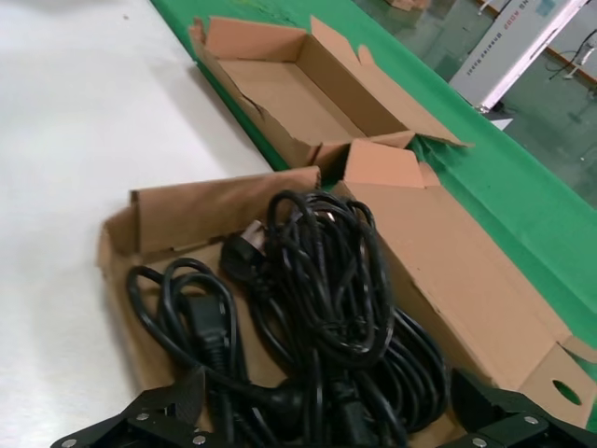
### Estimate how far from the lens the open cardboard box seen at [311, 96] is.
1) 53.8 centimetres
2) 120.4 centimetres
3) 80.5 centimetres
1

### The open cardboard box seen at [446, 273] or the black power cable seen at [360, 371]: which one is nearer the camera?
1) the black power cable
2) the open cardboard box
1

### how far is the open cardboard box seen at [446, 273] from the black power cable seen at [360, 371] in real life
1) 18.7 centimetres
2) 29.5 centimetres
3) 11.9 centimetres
1

